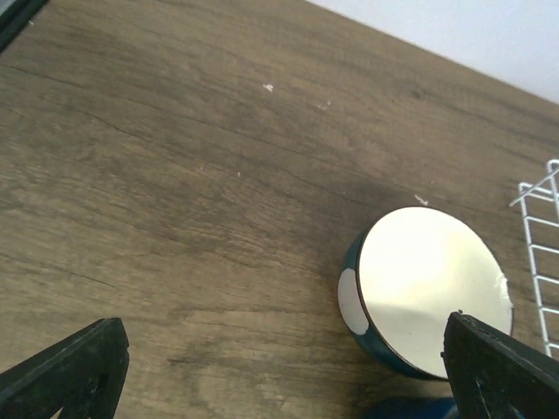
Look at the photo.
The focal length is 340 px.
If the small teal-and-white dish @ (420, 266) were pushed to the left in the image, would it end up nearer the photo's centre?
yes
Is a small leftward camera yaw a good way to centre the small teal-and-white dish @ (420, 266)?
no
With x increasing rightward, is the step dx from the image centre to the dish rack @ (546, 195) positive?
yes
